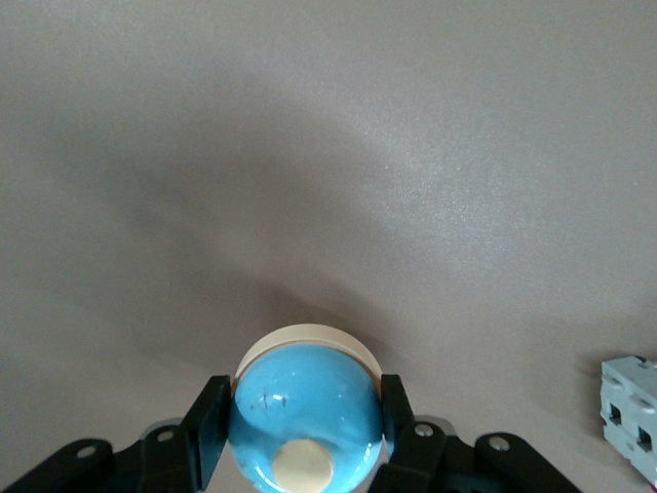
Operator: distance camera the pale grey block @ 627,410
Use inches. Leave out the unit.
Robot: 6.7
Operator: If I'm looking through this camera, how far away is the spot at 486,256? Use inches. Leave out the unit.
Robot: 6.9
Operator: How far back from the lens is the spot at 47,118? Use inches. Leave out the unit.
Robot: 6.4
Operator: Depth of the spot at 100,287 from the viewer? Use inches. Leave out the unit.
Robot: 7.0
Operator: What's the 3D distance the spot at 615,75 to the pale grey block @ 627,410? Use inches. Leave out the unit.
Robot: 5.6
Operator: Say the depth of the spot at 386,317. Use inches. Leave out the unit.
Robot: 7.1
Operator: Which has the lower depth value, the spot at 260,404 or the spot at 615,75?
Robot: spot at 260,404
Operator: What depth would a depth sensor at the camera report for the spot at 190,107? Use inches. Leave out the unit.
Robot: 6.4
